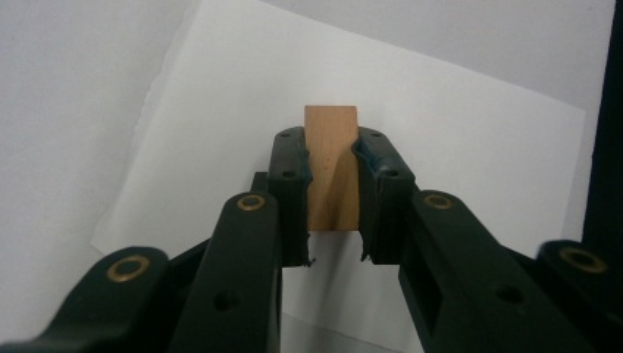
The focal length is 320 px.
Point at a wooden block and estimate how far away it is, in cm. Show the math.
Location: (331, 128)
Edges: (331, 106), (331, 230)
Size in the image = 230 − 106 = 124 px
Physical size ≈ 3.7 cm
Depth = focal length × physical size ÷ size in the image = 320 × 3.7 ÷ 124 = 9.5 cm
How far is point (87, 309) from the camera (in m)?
0.051
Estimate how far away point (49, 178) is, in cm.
10.7
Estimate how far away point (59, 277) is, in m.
0.103
